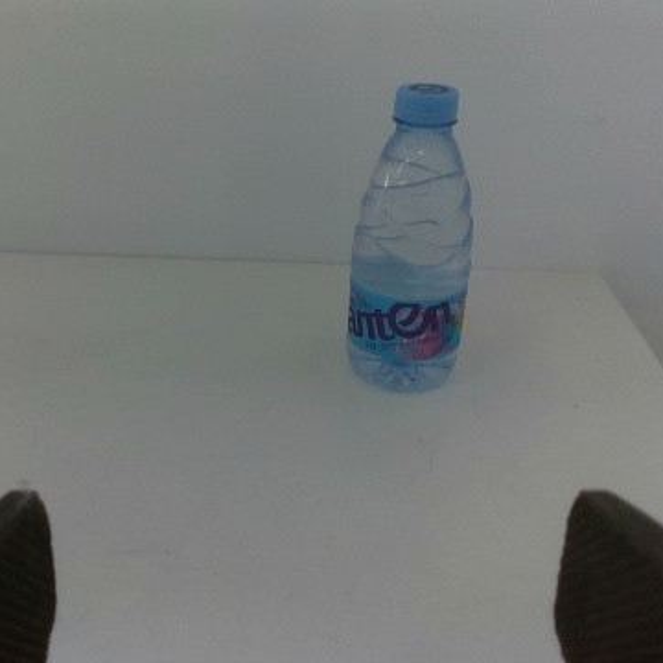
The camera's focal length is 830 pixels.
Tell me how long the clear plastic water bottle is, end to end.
166 mm
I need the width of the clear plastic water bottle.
60 mm
